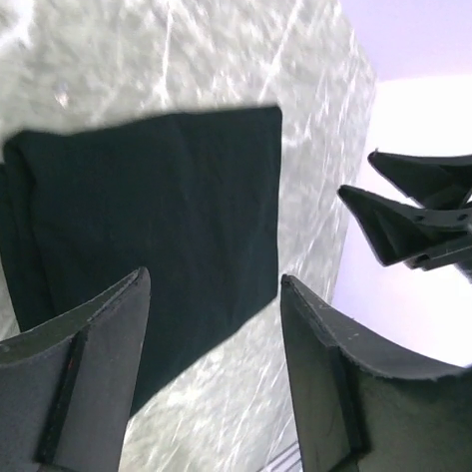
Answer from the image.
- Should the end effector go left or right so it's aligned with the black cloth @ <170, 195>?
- left
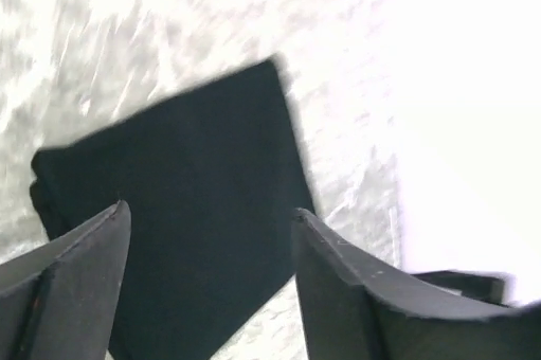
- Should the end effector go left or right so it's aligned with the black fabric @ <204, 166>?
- left
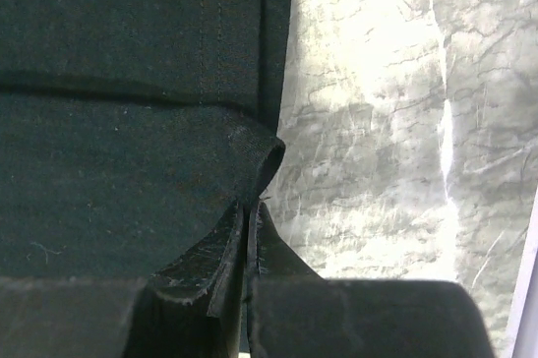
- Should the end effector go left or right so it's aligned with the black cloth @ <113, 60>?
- left
